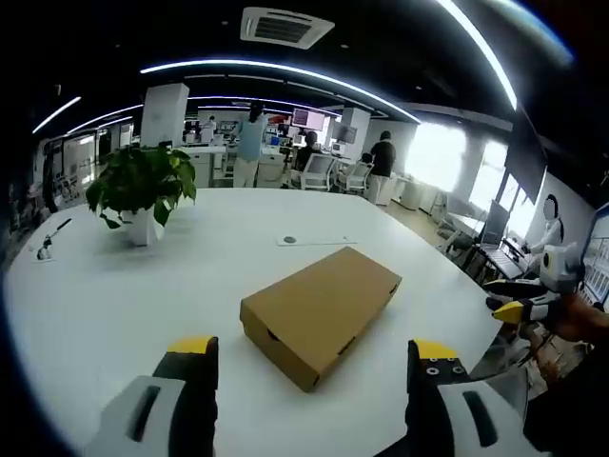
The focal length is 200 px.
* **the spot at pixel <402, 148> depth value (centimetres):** 443.1
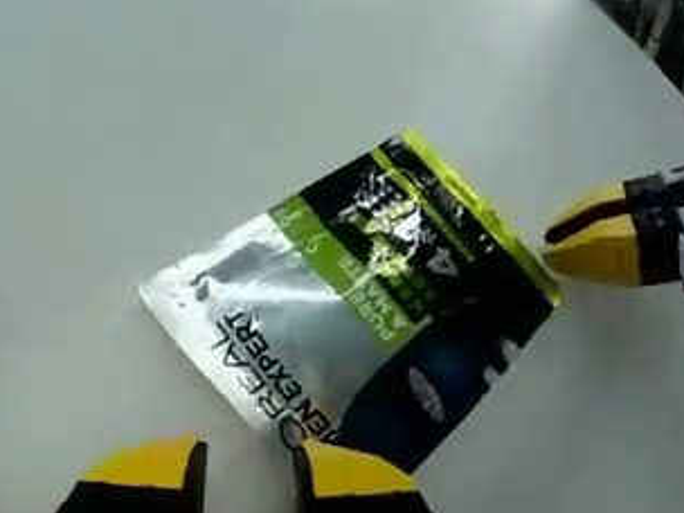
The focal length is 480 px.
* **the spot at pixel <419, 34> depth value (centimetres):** 29.8
